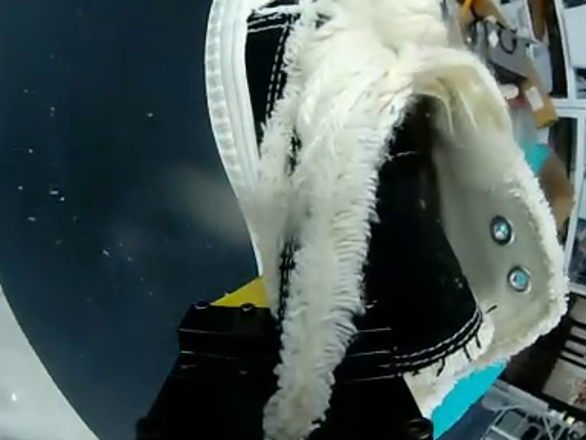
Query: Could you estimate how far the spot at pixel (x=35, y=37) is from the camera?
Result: about 7.4 inches
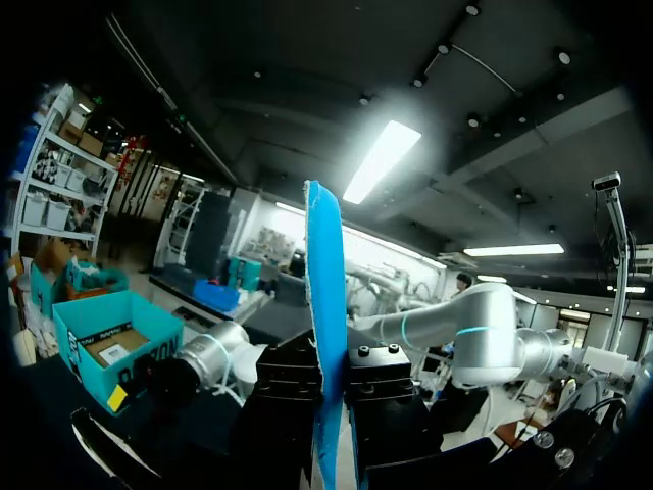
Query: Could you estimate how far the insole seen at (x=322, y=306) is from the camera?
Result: about 2.9 inches
